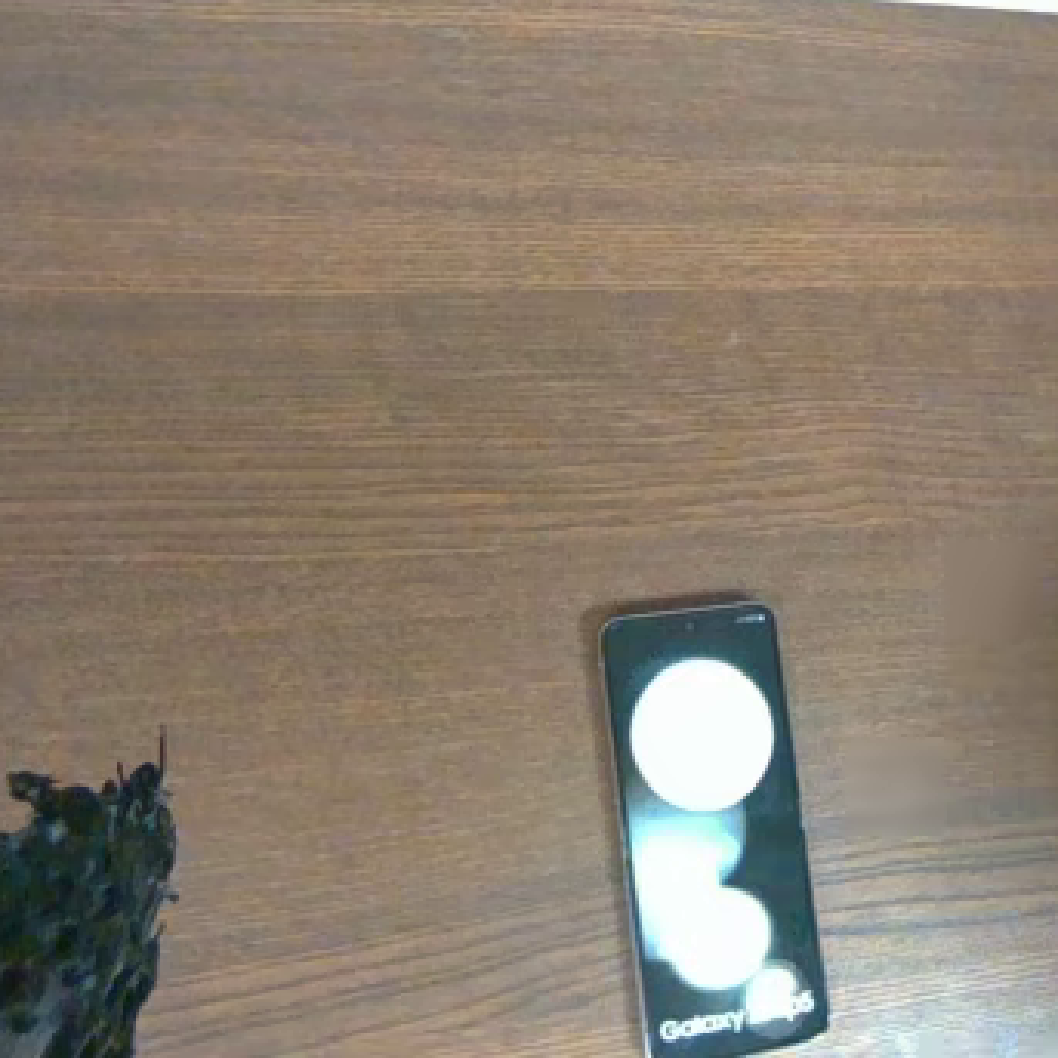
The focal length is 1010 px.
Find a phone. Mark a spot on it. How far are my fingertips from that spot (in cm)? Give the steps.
Where the fingertips would meet: pixel (639, 859), depth ≈ 9.5 cm
Phone: pixel (704, 769), depth ≈ 38.3 cm
Ahead = object depth - fingertip depth = 38.3 - 9.5 = 28.8 cm
Right of the fingertips ≈ 2.2 cm
Down from the fingertips ≈ 6.7 cm
Distance = √(ahead² + right² + down²) = √(28.8² + 2.2² + 6.7²) = 29.7 cm
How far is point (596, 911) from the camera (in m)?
0.369
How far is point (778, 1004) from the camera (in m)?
0.373
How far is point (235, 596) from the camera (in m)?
0.363
